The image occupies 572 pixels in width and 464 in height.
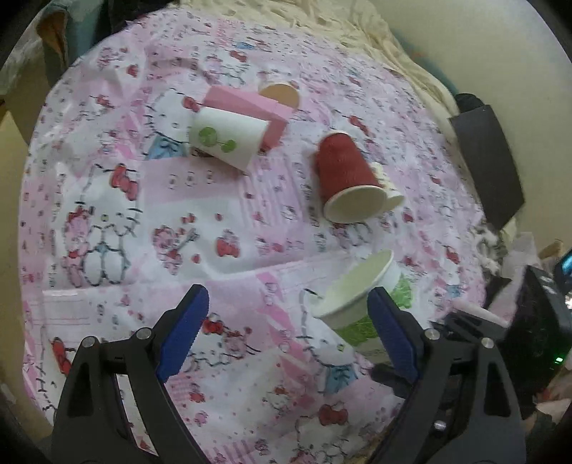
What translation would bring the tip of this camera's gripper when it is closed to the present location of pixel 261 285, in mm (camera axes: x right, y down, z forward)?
(-27, 26, 103)

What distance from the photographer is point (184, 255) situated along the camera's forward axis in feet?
0.681

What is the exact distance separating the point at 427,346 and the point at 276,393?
0.182 meters

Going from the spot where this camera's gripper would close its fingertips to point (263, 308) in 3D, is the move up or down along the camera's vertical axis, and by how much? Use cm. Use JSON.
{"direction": "down", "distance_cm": 5.0}

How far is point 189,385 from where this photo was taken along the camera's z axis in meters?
0.152

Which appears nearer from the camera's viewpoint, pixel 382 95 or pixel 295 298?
pixel 295 298

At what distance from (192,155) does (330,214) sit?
19.3cm

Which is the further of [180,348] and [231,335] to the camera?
[231,335]

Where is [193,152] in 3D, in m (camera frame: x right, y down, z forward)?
(-0.117, -0.095, 0.246)

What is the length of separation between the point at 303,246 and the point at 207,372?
18.3 centimetres

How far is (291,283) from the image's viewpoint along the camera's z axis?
24.9cm

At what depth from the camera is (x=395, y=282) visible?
0.416 ft

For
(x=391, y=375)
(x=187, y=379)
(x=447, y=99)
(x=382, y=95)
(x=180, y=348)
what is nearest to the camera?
(x=180, y=348)

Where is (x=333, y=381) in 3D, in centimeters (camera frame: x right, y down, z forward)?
(5.4, 17.9, 21.0)

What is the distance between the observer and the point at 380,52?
0.787 meters

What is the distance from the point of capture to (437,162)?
1.774ft

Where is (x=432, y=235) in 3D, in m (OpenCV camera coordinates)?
(0.303, 0.013, 0.389)

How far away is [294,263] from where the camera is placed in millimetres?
260

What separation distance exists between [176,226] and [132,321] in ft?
0.361

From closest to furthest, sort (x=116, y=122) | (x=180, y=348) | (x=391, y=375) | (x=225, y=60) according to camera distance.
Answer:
(x=180, y=348), (x=391, y=375), (x=116, y=122), (x=225, y=60)

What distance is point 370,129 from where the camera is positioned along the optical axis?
0.428m

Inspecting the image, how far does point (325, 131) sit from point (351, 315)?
0.340 metres

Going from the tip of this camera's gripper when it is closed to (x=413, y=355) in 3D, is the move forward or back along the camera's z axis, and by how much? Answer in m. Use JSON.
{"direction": "back", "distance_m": 0.071}

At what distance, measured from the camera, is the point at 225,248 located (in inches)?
8.99

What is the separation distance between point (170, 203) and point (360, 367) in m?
0.303

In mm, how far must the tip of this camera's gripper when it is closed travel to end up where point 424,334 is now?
84

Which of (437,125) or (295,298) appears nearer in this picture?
(295,298)
